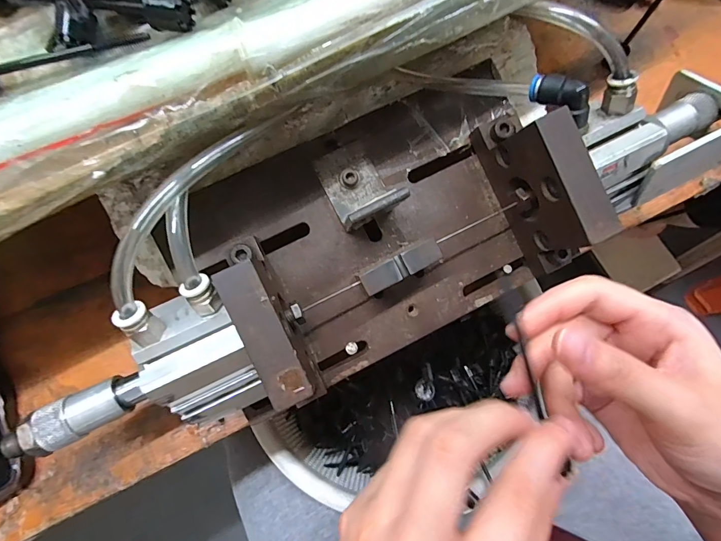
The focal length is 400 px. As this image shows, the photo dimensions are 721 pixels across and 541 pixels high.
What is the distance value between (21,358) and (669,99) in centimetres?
48.0

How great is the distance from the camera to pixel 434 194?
264 mm

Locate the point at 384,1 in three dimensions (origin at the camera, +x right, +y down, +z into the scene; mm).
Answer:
(11, -120, 178)

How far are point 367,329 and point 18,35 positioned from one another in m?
0.235

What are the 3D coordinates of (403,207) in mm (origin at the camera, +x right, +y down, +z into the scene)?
(28, -41, 262)

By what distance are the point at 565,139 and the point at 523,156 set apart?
0.024m

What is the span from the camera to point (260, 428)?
43.4 cm

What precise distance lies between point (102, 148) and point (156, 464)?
0.673 feet

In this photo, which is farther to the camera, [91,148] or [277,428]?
[277,428]

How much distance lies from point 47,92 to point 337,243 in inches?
6.15

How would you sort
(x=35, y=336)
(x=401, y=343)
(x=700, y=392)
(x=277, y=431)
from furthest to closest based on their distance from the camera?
(x=277, y=431)
(x=35, y=336)
(x=401, y=343)
(x=700, y=392)

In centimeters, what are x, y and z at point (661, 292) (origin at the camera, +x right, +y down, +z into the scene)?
(78.9, 5.7, 103.6)

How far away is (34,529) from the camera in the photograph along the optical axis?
25.7 centimetres

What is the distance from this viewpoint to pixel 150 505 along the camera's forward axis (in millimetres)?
896

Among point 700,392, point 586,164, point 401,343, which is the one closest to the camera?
point 700,392

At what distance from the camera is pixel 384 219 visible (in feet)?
0.856

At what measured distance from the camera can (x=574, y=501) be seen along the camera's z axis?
37.2 centimetres

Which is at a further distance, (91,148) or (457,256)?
(457,256)

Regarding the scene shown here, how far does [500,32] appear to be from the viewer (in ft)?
0.930

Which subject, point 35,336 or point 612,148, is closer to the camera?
point 612,148

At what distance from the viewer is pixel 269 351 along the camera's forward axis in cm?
18.5

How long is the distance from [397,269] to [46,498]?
27.1cm

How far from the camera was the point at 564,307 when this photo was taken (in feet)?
0.611
